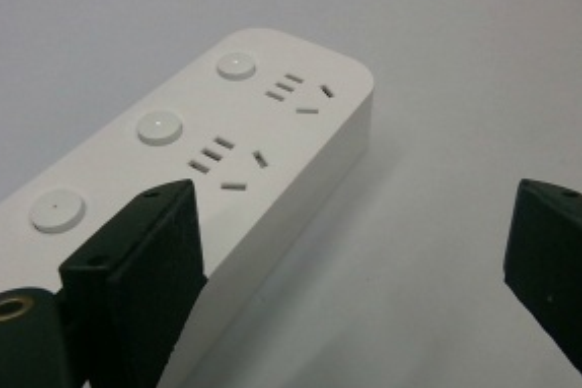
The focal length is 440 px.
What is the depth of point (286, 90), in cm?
16.1
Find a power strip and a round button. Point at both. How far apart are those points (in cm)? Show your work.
Power strip: pixel (250, 124), depth ≈ 15.0 cm
Round button: pixel (57, 212), depth ≈ 12.2 cm
Offset across the image ≈ 5.8 cm
Depth offset = 15.0 − 12.2 = 2.8 cm
Straight-line distance = √(offset across the image² + depth offset²) = √(5.8² + 2.8²) = 6.4 cm
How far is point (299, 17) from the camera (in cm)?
25.3
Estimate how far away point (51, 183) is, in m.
0.130
